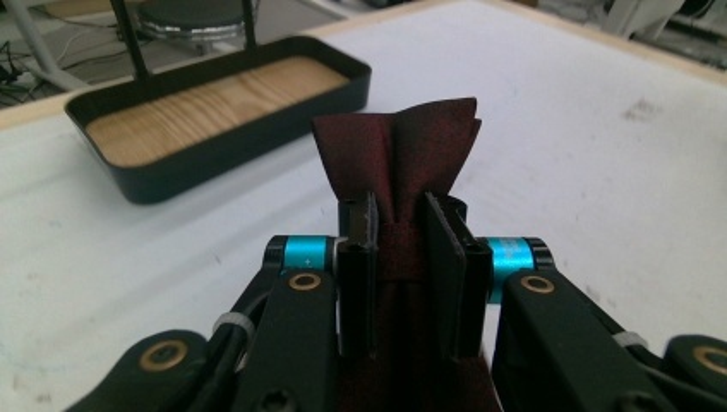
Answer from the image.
Prompt: Checking: how far is the tray near <213, 158> from my camera right now?
Options: 232 mm | 759 mm | 128 mm | 420 mm
Response: 232 mm

Prompt: Distance of point <216, 109> from the lens?
Options: 281 mm | 123 mm | 81 mm | 186 mm
Response: 281 mm

Prompt: Measure the straight-line distance from the tray near <213, 158> to point <261, 88>.
Options: 71 mm | 101 mm
Response: 101 mm

Prompt: Please tell me the depth of point <155, 31> as seen from the camera.
Options: 459 mm | 974 mm | 2067 mm
Response: 974 mm

Prompt: Work out how far point <422, 208> is from the camera's viewpoint.
Options: 56 mm | 171 mm | 299 mm | 98 mm
Response: 98 mm

